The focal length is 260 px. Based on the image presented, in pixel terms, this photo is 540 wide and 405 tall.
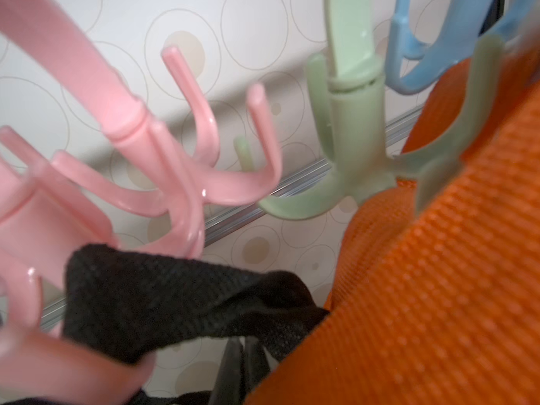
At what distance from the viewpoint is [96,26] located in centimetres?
29.6

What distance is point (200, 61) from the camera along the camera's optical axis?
359 millimetres

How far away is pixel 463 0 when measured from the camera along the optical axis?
10.4cm

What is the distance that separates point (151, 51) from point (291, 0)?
0.214 m

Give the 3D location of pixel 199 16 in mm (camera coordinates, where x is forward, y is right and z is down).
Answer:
(341, -95, -233)

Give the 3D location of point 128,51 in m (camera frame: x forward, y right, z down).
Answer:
(0.319, -0.184, -0.183)

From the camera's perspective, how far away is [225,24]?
0.358 m

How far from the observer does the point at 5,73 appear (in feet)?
0.893

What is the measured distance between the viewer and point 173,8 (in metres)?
0.325

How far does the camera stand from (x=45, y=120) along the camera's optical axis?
303 mm

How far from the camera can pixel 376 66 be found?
7.2 centimetres

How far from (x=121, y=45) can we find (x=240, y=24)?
0.162m

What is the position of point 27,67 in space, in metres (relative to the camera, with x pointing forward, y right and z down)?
(0.279, -0.289, -0.150)

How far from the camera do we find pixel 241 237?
0.490 meters

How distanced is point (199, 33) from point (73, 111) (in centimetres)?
19.4
